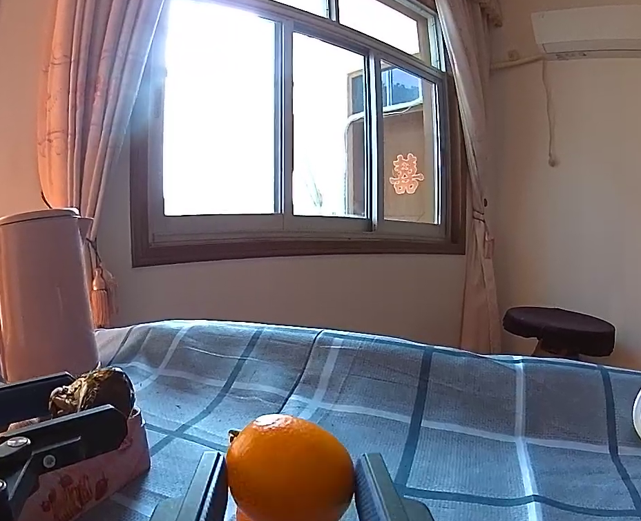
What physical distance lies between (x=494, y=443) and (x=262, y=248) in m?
1.263

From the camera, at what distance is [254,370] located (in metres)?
0.460

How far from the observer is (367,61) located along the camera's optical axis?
195.2 centimetres

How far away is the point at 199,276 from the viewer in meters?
1.370

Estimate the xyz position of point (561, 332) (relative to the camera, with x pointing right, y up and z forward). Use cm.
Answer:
(112.6, -27.4, 173.2)

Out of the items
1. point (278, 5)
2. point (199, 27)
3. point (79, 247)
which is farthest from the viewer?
point (278, 5)

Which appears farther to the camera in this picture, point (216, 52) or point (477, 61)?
point (477, 61)

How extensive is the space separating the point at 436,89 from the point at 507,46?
692 mm

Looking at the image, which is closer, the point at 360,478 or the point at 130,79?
the point at 360,478

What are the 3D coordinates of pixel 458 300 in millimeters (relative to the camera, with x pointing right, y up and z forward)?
(821, -210, 2419)

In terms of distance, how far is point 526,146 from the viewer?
235.8 cm

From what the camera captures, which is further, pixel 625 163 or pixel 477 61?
pixel 477 61

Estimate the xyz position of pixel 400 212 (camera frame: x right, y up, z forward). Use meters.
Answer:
(0.422, 0.264, 2.231)

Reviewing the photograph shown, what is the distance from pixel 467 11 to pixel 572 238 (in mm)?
1484

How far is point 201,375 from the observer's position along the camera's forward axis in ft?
1.523

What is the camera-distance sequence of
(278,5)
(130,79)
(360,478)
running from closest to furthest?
(360,478) → (130,79) → (278,5)

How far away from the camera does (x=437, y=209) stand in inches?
93.10

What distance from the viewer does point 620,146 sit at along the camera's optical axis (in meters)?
1.908

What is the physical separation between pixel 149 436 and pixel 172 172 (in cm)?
118.9

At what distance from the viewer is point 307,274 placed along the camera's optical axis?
5.492 ft

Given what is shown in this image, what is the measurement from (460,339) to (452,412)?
218.6 cm

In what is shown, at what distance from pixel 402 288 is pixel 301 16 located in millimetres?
1370

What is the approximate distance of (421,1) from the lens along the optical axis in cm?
213.5
